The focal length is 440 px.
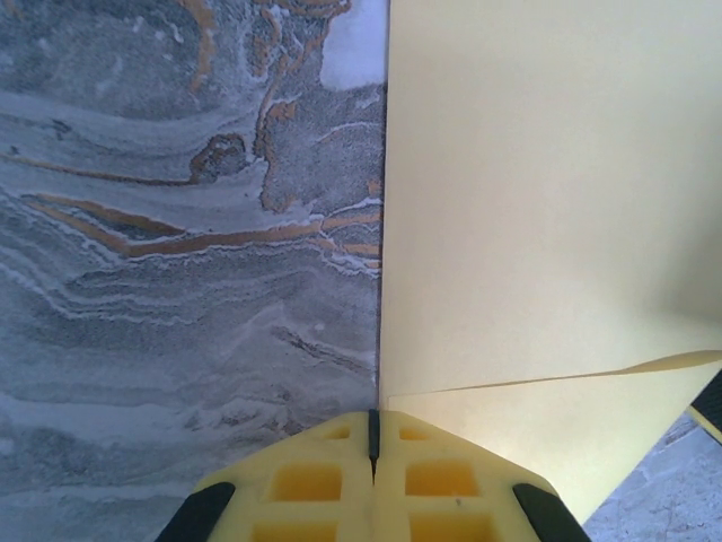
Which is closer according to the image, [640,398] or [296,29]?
[296,29]

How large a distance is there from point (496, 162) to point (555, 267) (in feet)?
0.09

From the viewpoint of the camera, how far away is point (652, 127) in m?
0.10

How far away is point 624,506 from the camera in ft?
0.45

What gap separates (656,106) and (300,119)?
0.08 metres

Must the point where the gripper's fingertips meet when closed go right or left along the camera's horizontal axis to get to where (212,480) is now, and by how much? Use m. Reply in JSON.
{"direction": "left", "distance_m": 0.024}

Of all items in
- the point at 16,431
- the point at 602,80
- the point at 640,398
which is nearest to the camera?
the point at 16,431

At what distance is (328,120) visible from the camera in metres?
0.08

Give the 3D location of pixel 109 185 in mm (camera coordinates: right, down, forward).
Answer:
(-40, -13, 68)

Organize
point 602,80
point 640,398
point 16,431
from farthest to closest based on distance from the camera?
point 640,398 → point 602,80 → point 16,431

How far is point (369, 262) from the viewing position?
0.285ft

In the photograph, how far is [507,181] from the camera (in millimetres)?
91

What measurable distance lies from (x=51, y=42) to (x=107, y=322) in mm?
42

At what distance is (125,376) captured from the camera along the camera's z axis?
0.07 metres

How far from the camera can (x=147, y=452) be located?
0.255 ft

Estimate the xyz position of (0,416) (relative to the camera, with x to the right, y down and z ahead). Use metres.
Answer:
(-0.057, 0.022, 0.068)

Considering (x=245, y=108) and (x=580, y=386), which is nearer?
(x=245, y=108)

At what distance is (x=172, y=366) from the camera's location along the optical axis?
0.251ft

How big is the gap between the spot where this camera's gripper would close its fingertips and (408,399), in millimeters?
11

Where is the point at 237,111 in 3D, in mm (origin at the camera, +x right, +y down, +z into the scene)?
(-21, -26, 72)

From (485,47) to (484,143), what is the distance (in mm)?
18

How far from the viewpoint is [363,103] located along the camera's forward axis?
0.262 ft

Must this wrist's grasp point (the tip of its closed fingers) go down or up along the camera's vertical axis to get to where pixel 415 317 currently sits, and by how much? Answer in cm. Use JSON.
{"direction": "up", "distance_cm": 2.6}

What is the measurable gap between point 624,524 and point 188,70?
17.1 cm

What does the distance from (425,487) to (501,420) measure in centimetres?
3.9

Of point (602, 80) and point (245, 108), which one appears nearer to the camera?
point (245, 108)

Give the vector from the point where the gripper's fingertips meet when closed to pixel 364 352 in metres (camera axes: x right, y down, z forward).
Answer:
(-0.002, -0.019, -0.003)
